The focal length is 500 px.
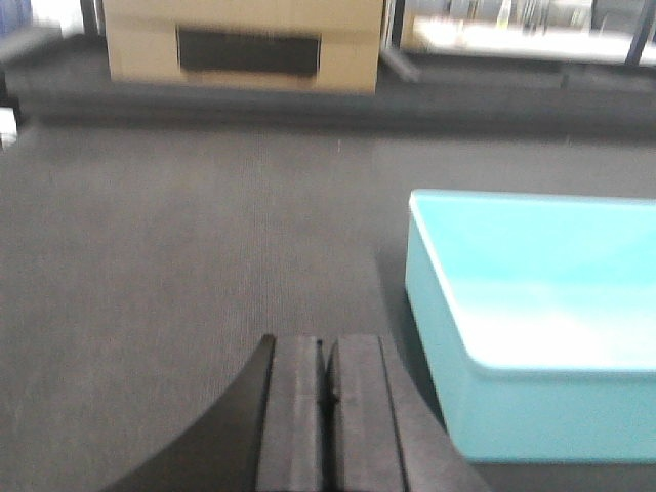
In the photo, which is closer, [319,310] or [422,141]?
[319,310]

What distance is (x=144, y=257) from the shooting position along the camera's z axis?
1.809 feet

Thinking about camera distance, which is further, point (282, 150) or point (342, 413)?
point (282, 150)

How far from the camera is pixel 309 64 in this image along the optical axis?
2.918 feet

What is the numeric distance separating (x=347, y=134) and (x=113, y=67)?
41.3cm

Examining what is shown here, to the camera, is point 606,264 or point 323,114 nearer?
point 606,264

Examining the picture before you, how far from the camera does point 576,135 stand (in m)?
0.990

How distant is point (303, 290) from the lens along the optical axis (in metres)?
0.522

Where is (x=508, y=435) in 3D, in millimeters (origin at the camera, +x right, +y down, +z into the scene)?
(131, 143, 350)

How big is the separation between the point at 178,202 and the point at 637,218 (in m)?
0.528

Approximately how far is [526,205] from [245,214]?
33.0 cm

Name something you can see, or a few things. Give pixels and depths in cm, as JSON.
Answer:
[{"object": "blue bin", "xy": [533, 328], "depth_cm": 49.4}]

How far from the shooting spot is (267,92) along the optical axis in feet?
2.864

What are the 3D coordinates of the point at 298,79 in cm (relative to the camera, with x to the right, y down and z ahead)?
(-3.2, -25.8, 89.7)

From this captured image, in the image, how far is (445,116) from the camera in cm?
93.9

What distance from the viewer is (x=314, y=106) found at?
2.940 ft

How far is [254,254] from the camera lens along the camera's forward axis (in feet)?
1.872

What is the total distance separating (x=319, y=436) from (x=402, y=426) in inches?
0.52
